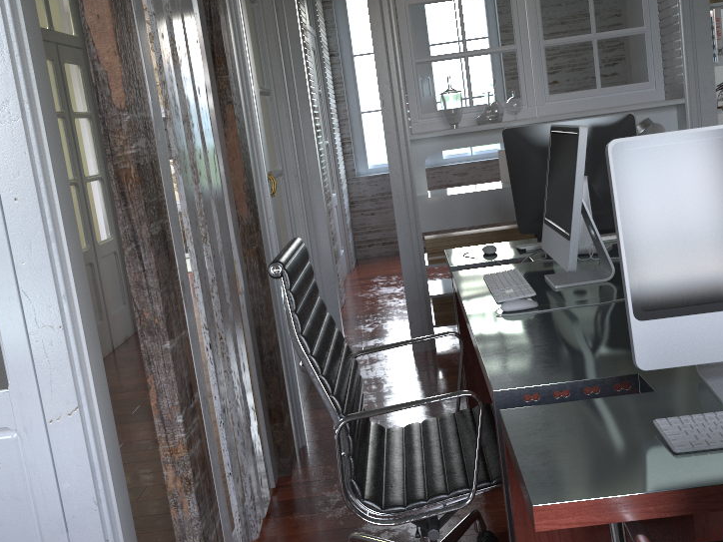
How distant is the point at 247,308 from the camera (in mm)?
3215

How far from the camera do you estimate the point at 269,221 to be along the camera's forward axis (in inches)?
142

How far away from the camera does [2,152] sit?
2.25 metres

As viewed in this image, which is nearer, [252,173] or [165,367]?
[165,367]

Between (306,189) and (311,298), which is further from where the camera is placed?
(306,189)

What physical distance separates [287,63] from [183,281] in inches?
103

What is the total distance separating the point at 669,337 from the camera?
5.13 ft

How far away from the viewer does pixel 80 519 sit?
7.91 feet

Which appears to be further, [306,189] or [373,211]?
[373,211]

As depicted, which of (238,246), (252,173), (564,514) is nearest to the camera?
(564,514)

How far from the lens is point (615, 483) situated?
130 centimetres

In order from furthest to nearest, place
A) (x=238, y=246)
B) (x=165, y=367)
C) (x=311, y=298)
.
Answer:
(x=238, y=246), (x=311, y=298), (x=165, y=367)

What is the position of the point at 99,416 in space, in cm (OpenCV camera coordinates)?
(-70, 39, 239)

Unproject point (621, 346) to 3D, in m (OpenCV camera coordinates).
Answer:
(0.59, 0.17, 1.99)

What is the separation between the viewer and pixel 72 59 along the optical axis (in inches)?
237

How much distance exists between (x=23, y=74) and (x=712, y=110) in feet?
12.1

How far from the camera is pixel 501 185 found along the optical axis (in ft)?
16.4

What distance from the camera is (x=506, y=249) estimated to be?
354 cm

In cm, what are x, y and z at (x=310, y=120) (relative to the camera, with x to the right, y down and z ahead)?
(-28, -82, 480)

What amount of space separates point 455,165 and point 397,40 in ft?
12.8

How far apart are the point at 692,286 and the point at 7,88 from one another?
5.53 feet

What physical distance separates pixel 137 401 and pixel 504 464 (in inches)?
131

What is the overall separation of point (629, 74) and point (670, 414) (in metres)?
3.89
